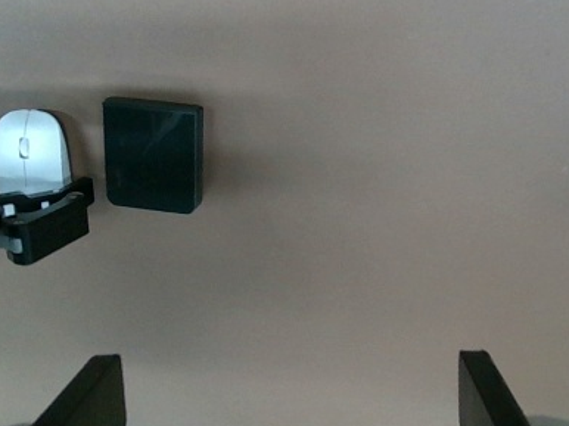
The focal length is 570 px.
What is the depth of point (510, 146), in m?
0.40
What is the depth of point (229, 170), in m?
0.43
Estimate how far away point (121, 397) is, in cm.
14.6
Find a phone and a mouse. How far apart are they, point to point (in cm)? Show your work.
Phone: at (156, 155), depth ≈ 41.7 cm
Mouse: at (33, 146), depth ≈ 41.7 cm
Gap in the image plane ≈ 9.2 cm
Depth gap = 41.7 - 41.7 = 0.0 cm
Distance = √(gap in the image plane² + depth gap²) = √(9.2² + 0.0²) = 9.2 cm
